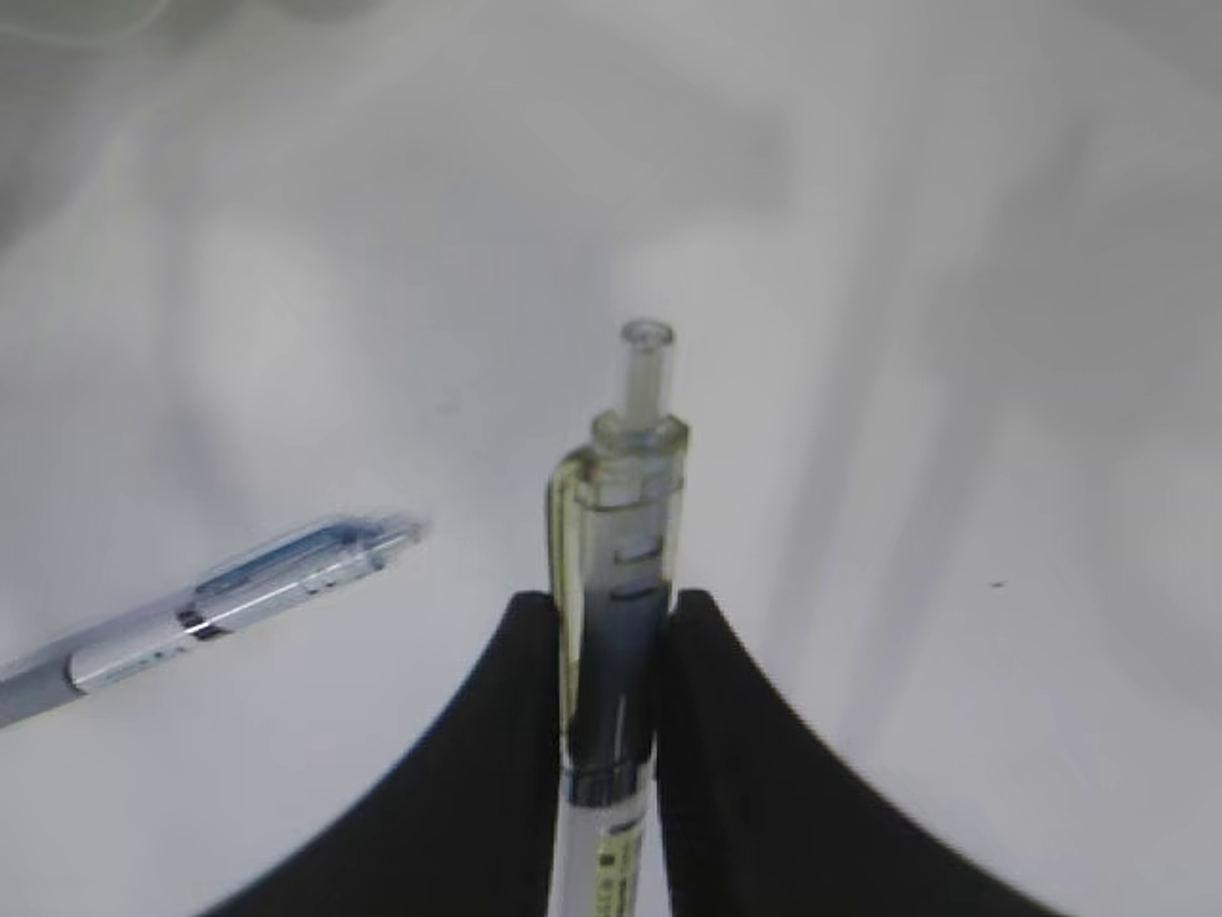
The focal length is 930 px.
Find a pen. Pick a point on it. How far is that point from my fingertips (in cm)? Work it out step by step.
Where the fingertips would meet: at (607, 617), depth ~ 12.1 cm
Pen: at (312, 562), depth ~ 24.4 cm
Forward = object depth - fingertip depth = 24.4 - 12.1 = 12.3 cm
Right of the fingertips ~ -7.8 cm
Down from the fingertips ~ 1.1 cm
Straight-line distance = sqrt(forward**2 + right**2 + down**2) = sqrt(12.3**2 + (-7.8)**2 + 1.1**2) = 14.6 cm
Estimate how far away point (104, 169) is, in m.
0.247
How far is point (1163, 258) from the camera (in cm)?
23.9
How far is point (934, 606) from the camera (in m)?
0.248
